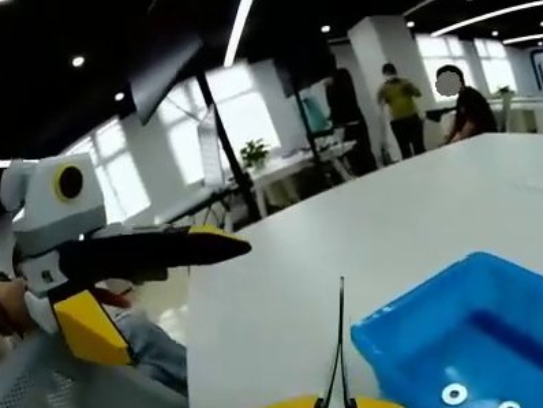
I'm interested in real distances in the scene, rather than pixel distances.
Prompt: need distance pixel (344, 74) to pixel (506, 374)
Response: 111.2 inches.

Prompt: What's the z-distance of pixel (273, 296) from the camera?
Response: 13.9 inches.

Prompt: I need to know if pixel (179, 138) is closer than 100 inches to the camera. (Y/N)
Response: N.

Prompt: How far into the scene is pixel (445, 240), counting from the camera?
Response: 12.1 inches.

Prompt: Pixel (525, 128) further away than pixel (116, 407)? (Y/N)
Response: Y.

